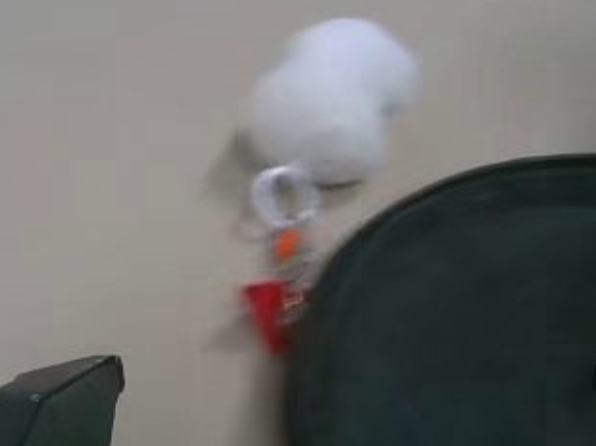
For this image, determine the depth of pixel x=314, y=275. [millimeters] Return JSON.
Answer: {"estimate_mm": 239}
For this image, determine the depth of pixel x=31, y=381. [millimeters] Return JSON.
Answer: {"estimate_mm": 83}
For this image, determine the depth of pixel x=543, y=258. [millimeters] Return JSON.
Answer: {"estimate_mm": 229}
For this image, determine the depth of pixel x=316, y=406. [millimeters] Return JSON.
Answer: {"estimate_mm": 190}
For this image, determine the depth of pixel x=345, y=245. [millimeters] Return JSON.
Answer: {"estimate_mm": 236}
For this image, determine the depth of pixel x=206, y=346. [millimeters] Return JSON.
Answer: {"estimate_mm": 221}
